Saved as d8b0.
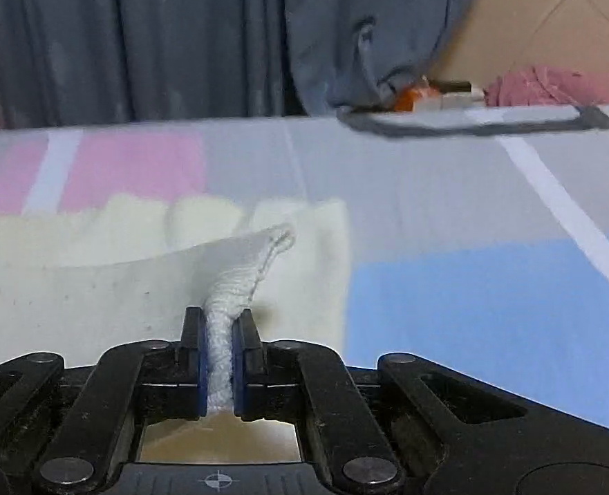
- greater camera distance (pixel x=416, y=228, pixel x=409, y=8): Pixel x=409, y=8
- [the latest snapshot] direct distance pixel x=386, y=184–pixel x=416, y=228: 4.5 centimeters
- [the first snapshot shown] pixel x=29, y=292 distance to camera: 22.3 centimeters
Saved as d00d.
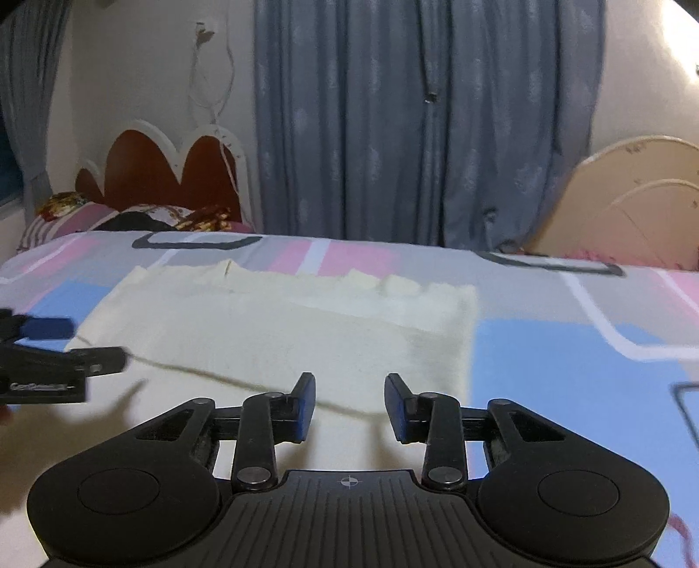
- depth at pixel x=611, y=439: 15.6 centimeters
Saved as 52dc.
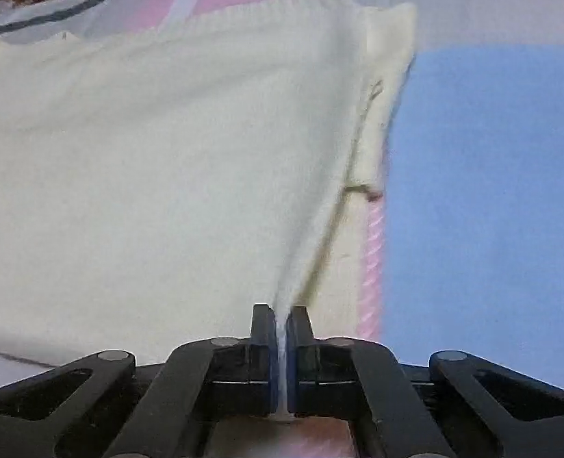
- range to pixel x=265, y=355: 10.5 centimeters
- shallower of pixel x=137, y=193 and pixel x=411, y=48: Pixel x=137, y=193
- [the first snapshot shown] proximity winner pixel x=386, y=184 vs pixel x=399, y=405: Pixel x=399, y=405
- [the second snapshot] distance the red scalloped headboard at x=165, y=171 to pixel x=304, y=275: 142.2 centimeters
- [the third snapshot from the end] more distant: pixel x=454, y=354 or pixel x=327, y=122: Pixel x=327, y=122
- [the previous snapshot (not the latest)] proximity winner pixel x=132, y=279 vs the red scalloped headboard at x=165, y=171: Pixel x=132, y=279
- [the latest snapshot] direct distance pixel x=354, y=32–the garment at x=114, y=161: 16.0 centimeters
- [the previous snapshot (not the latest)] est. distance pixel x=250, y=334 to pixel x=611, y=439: 29.6 centimeters
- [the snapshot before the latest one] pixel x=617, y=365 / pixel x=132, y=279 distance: 55.1 centimeters
